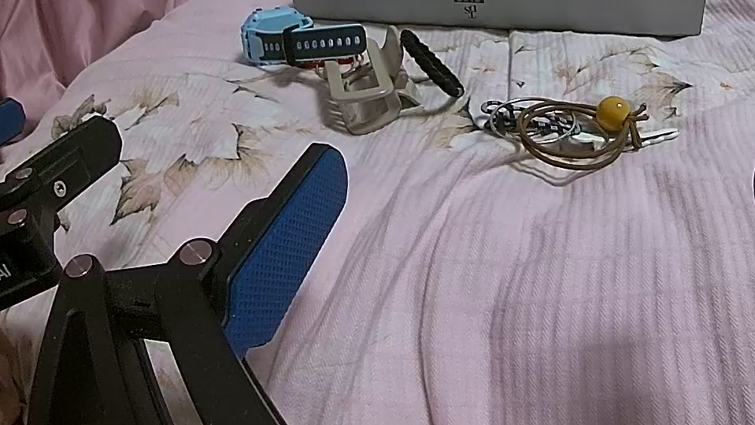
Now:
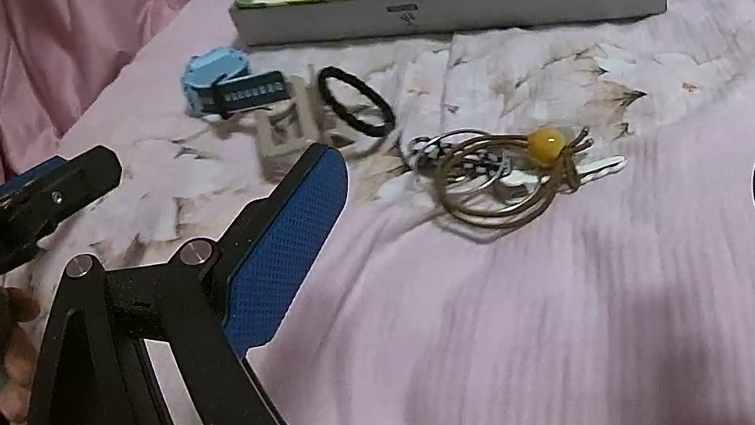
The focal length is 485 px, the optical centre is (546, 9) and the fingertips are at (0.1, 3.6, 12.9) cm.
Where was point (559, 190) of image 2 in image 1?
[624, 148]
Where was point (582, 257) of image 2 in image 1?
[655, 190]
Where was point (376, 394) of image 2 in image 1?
[462, 306]
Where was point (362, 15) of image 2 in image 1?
[426, 2]
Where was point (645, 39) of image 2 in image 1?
[684, 52]
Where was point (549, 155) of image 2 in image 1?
[617, 119]
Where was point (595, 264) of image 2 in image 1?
[668, 195]
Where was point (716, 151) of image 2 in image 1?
[754, 128]
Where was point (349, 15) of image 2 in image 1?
[413, 0]
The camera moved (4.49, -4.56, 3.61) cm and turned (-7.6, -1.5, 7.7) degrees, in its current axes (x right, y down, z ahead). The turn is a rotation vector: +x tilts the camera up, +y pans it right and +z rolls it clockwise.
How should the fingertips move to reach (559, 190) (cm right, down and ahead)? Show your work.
In image 1: (624, 148)
Lens distortion: small
Without the rotation = (624, 148) rotated by (7.6, 1.5, -7.7) degrees = (648, 69)
Shift in y = 69 - 190 = -121 px
Pixels from centre = 69 - 9 = 60 px
Depth = (focal length × move down - pixels from centre × move ahead) / shift = (485 × (-4.56) - 60 × 3.61) / (-121) = (-2211.6 - 216.6) / (-121) = -2428.2 / (-121) = 20.1 cm
Right of the camera ≈ 0.6 cm
Down from the camera ≈ 7.8 cm
Offset = (right, down, depth) - fingertips = (0.6, 7.8, 20.1) - (0.1, 3.6, 12.9) = (0.5, 4.2, 7.2) cm
Would closing now pinch that exact spot? no
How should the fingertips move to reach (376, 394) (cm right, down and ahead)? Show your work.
In image 1: (462, 306)
Lens distortion: too large to triangulate
Estimated depth ≈ 11.7 cm
Right of the camera ≈ -5.7 cm
Down from the camera ≈ 12.9 cm
Offset = (right, down, depth) - fingertips = (-5.7, 12.9, 11.7) - (0.1, 3.6, 12.9) = (-5.8, 9.3, -1.2) cm
Would closing now pinch that exact spot? no
